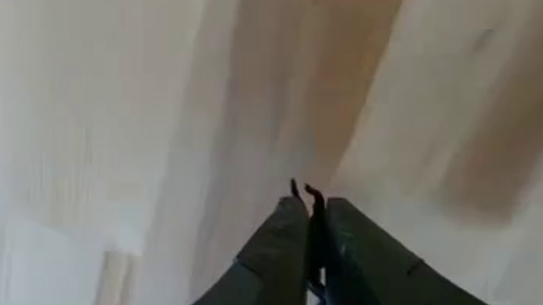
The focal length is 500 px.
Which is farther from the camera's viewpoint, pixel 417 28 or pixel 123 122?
pixel 123 122

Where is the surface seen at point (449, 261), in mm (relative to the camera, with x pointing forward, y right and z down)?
(125, 44, 27)

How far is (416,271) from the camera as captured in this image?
7.3 centimetres

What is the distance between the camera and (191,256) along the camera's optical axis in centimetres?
13.8

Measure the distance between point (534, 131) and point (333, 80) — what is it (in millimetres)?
46

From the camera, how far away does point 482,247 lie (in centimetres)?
12.2

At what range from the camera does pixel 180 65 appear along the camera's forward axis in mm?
120

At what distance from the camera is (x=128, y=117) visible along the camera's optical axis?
12.7 cm

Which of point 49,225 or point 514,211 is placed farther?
point 49,225

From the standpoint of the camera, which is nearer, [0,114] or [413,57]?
[413,57]

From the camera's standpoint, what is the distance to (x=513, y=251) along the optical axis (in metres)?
0.121

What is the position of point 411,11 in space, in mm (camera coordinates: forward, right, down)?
(106, 30, -30)

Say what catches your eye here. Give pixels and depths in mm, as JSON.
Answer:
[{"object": "thin black spider trinket", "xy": [317, 217], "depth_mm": 97}]

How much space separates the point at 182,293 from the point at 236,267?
0.076 m

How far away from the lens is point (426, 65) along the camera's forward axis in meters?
0.109

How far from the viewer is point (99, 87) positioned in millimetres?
125

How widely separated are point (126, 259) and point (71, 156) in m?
0.033
